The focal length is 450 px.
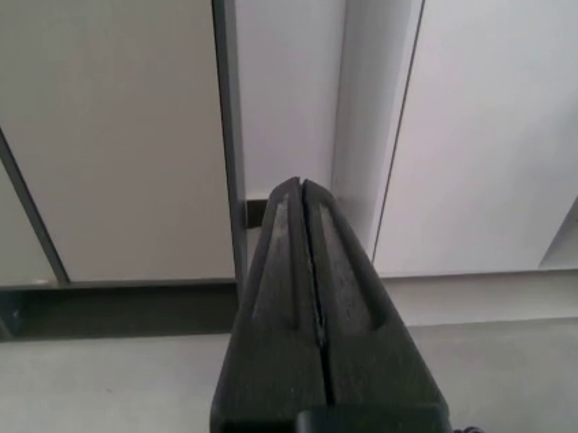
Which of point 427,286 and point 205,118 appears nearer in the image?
point 205,118

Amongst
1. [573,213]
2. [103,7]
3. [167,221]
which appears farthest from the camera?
[573,213]

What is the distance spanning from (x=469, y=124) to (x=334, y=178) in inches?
15.45

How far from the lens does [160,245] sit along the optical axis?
2.200 ft

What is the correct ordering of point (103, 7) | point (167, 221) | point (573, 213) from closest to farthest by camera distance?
point (103, 7) < point (167, 221) < point (573, 213)

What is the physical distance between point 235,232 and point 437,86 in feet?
1.122

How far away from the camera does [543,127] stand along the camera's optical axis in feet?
1.942

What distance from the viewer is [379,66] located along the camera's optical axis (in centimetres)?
60.0

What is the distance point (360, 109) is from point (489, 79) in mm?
213

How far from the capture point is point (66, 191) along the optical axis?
1.942 feet

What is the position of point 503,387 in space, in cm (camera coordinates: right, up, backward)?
(36.8, -29.4, -78.4)

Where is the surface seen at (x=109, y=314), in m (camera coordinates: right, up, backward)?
(-0.336, -0.185, -0.819)

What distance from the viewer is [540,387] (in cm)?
78.7

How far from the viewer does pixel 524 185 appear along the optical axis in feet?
2.143

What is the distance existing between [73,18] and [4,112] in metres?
0.152

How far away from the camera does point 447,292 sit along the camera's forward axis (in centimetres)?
87.3

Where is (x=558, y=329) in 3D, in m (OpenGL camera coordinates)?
(0.510, -0.216, -0.870)

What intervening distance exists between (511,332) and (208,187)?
642mm

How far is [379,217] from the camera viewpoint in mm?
688

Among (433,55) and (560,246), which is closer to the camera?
(433,55)

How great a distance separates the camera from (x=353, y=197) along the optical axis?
783 mm

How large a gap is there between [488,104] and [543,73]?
67mm

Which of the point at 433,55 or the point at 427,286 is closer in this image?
the point at 433,55
